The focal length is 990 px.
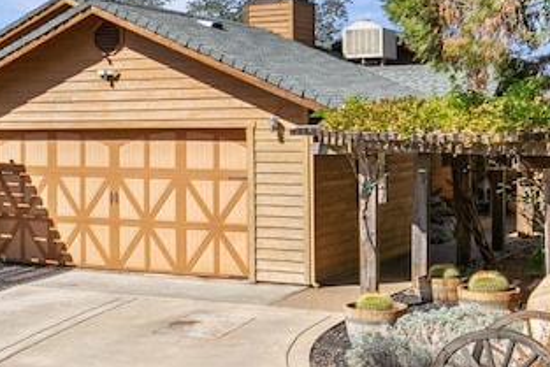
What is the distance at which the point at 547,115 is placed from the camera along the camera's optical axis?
11.0 metres

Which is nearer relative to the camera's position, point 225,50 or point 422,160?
point 422,160

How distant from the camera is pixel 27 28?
61.5ft

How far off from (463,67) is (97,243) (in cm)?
685

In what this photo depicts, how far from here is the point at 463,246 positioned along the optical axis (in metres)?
16.1

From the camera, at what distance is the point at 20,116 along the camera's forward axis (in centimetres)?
1754

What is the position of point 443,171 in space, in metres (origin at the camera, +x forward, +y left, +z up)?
(23.26, -3.97, 0.29)

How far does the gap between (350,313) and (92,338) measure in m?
3.12

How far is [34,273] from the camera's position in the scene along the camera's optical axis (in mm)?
16832

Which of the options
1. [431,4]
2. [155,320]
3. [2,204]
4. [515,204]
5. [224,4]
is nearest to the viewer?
[155,320]

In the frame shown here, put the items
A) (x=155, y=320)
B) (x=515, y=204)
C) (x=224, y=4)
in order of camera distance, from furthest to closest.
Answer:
1. (x=224, y=4)
2. (x=515, y=204)
3. (x=155, y=320)

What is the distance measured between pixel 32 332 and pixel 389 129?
5.00m

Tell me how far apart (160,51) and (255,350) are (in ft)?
22.6

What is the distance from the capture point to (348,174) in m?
16.5

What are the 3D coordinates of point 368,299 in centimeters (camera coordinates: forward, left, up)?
(1061, -100, -125)

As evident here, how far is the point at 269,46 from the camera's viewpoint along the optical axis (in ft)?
66.9

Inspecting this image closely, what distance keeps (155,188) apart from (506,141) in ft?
23.3

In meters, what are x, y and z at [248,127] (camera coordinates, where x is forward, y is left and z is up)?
(15.47, 0.41, 0.87)

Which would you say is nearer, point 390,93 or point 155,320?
point 155,320

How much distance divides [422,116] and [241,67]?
3644 mm

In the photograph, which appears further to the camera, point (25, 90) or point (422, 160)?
point (25, 90)

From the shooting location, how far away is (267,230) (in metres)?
15.4

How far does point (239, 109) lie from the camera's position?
15.5m
